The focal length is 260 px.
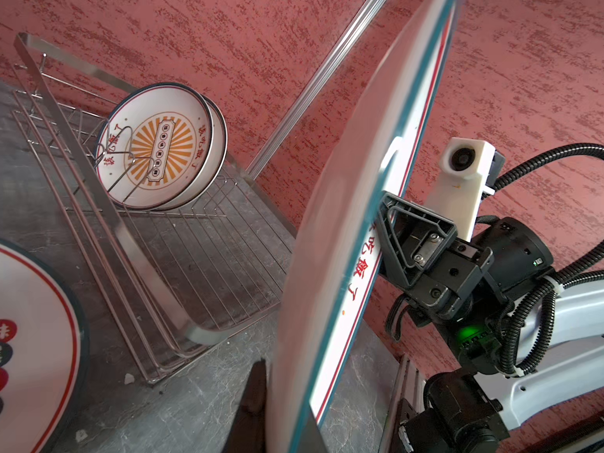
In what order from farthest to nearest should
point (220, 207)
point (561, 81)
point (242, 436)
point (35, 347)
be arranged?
1. point (561, 81)
2. point (220, 207)
3. point (35, 347)
4. point (242, 436)

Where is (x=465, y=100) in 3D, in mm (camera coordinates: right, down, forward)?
(415, -304, 725)

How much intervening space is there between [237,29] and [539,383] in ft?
2.571

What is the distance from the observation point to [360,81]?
2.746ft

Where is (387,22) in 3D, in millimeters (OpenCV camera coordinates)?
(248, -568, 812)

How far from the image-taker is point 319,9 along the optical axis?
70.4 cm

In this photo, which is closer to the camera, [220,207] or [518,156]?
[220,207]

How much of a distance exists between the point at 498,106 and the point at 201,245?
2.498 feet

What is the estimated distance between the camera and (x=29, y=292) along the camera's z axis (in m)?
0.183

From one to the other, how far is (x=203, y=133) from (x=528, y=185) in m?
0.733

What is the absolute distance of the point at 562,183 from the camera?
0.648m

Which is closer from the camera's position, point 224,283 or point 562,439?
point 224,283

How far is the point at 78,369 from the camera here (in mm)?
170

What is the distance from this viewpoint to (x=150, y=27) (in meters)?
0.462

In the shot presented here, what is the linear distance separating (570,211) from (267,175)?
79.9 centimetres

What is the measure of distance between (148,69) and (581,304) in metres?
0.753

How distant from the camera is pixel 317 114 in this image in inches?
35.08

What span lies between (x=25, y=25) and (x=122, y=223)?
0.435 meters

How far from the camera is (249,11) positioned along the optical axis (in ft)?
1.884

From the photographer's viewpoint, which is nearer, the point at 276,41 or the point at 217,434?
the point at 217,434

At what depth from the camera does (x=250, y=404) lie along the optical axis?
0.238 ft

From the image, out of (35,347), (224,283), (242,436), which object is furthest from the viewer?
(224,283)

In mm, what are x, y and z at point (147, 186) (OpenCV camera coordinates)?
(-209, -51, 333)
